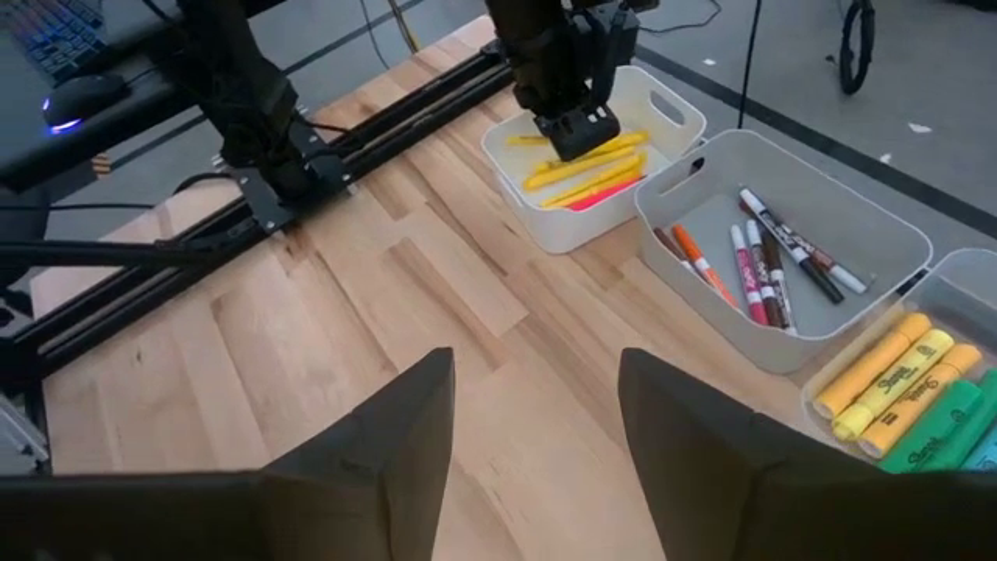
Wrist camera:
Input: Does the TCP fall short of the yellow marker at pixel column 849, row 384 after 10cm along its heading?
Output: yes
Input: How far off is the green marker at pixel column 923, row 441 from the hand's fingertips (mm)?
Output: 385mm
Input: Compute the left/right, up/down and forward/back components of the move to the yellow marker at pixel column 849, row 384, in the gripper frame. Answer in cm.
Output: 26.0cm to the right, 15.0cm down and 23.6cm forward
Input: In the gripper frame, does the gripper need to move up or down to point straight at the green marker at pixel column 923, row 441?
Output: down
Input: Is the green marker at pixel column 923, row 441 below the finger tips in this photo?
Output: yes
